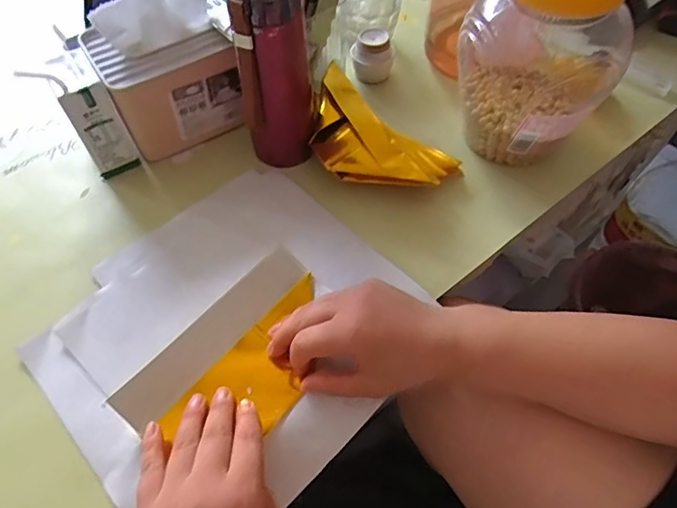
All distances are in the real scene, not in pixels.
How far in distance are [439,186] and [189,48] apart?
11.27 inches

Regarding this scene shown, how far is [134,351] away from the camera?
0.410 meters

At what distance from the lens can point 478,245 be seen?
45.6 centimetres

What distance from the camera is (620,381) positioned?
33.7 cm

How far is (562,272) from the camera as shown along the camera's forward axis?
822 millimetres

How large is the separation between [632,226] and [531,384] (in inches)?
25.63

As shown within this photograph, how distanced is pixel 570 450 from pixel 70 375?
401mm

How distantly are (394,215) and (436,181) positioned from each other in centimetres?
5.3

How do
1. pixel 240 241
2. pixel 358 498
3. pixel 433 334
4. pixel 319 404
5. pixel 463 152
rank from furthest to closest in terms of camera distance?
pixel 358 498, pixel 463 152, pixel 240 241, pixel 319 404, pixel 433 334

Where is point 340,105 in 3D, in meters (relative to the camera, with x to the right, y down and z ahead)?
(0.002, -0.153, 0.500)

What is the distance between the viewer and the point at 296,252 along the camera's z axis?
44.7 cm

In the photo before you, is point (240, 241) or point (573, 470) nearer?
point (573, 470)

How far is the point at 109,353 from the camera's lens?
1.340 ft

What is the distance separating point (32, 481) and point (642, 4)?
88.7cm

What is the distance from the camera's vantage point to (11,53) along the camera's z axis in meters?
0.629

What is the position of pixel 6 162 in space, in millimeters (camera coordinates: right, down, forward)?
(-368, -101, 540)

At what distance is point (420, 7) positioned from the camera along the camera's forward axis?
2.260 feet

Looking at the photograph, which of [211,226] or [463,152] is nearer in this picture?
[211,226]

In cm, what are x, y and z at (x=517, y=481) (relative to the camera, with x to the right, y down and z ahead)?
(14.6, 18.6, 40.0)

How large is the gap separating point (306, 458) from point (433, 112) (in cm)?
40.1

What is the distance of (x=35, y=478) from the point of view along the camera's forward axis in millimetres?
373

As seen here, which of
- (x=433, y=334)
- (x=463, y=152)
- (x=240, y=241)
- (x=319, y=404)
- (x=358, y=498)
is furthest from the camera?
(x=358, y=498)

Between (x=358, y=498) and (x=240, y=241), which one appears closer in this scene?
(x=240, y=241)
